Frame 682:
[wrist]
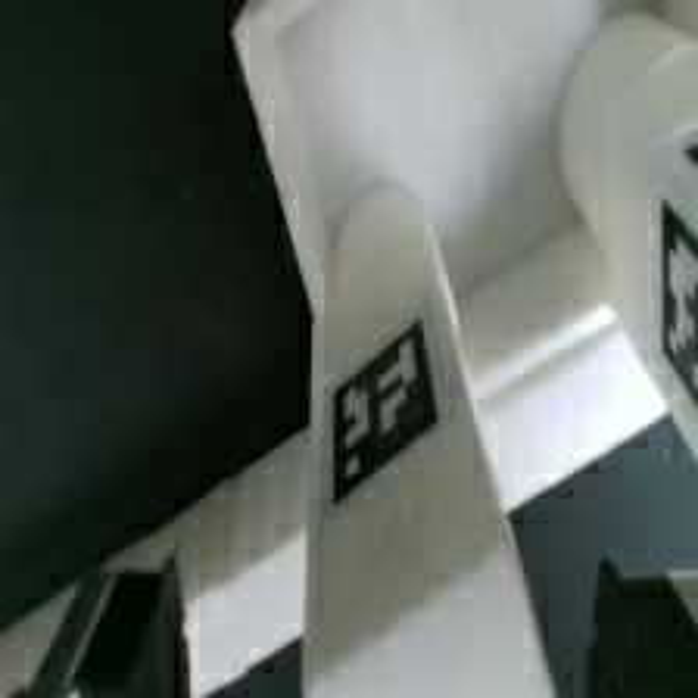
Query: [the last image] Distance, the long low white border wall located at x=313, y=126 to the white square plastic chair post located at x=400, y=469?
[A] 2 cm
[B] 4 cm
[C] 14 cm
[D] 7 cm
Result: [D] 7 cm
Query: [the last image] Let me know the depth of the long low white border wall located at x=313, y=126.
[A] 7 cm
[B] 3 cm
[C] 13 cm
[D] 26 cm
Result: [C] 13 cm
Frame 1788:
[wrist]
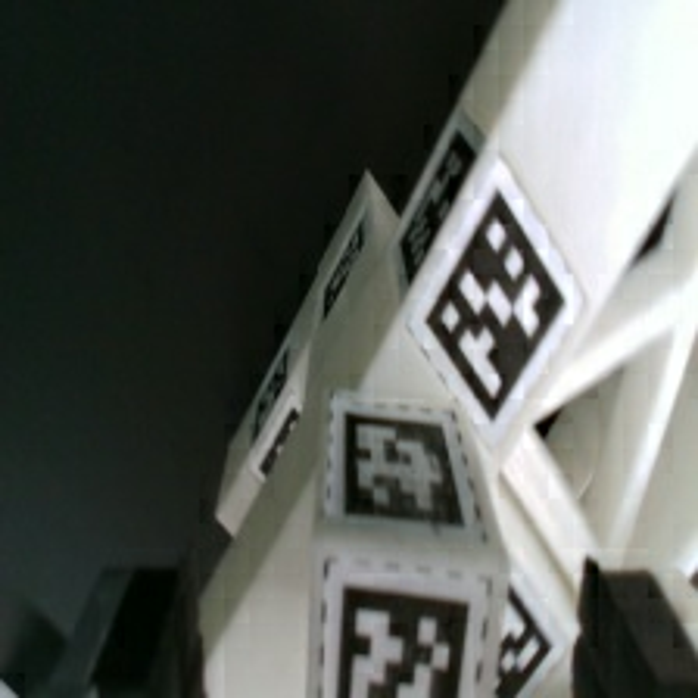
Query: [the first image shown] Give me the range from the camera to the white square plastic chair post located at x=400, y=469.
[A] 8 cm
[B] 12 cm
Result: [A] 8 cm
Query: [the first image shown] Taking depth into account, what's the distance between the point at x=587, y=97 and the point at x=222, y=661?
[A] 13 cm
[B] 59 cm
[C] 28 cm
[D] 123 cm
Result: [A] 13 cm
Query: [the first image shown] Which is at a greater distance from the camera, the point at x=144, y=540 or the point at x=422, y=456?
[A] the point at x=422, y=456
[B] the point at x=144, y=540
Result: [B] the point at x=144, y=540
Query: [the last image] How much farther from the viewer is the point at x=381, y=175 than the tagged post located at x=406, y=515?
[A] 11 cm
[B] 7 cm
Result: [A] 11 cm
